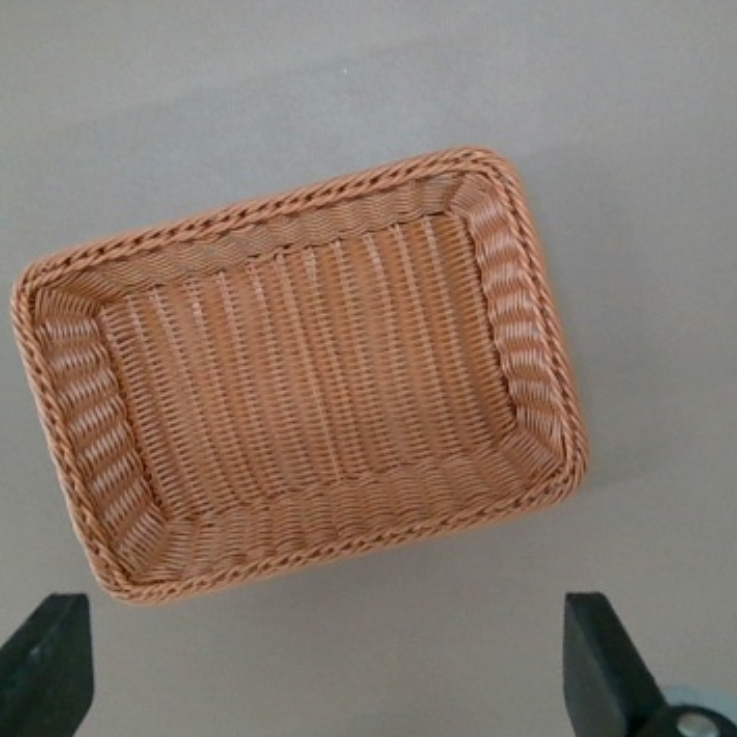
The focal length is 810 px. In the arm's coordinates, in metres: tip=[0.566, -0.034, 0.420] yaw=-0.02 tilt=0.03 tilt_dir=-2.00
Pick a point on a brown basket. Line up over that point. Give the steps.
Brown basket: pixel (320, 372)
Going straight down, the gripper lands at: (372, 329)
Offset right in the picture ≈ -0.037 m
Offset up in the picture ≈ -0.031 m
Picture right, in the arm's axes = (cos(yaw), sin(yaw)) = (cos(-0.02), sin(-0.02)) = (1.000, -0.020)
Picture up, in the arm's axes = (-sin(yaw), cos(yaw)) = (0.020, 1.000)
Move = offset right × picture right + offset up × picture up = -0.037 × (1.000, -0.020) + (-0.031) × (0.020, 1.000) = (-0.038, -0.030) m
Goal = tip + move = (0.566, -0.034) + (-0.038, -0.030) = (0.528, -0.064) m
Distance to move = √((-0.038)² + (-0.030)²) = 0.048 m
Lined up to begin with (within 0.02 m)? 0.048 ≥ 0.02, so no
